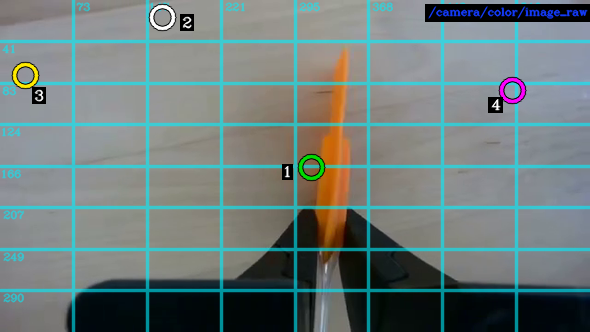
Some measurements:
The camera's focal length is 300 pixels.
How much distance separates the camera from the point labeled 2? about 9.3 cm
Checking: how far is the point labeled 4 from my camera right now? about 10.6 cm
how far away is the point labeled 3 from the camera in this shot about 9.3 cm
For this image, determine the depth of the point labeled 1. about 10.4 cm
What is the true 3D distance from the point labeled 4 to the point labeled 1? about 7.7 cm
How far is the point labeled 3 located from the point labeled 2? about 4.7 cm
